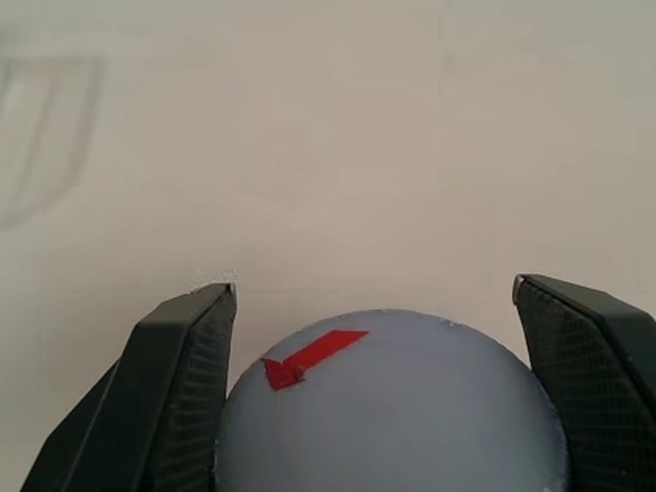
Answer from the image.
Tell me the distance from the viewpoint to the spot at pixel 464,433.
7.4 cm

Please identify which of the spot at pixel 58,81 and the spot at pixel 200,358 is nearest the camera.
the spot at pixel 200,358

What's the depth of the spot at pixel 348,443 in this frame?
7.4 cm

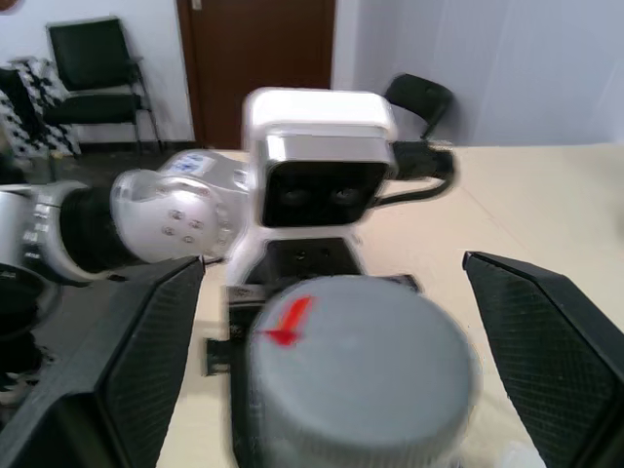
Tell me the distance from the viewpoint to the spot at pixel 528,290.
7.6 cm

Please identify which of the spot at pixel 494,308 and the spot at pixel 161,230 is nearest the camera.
the spot at pixel 494,308

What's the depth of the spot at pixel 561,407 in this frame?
6.6 cm

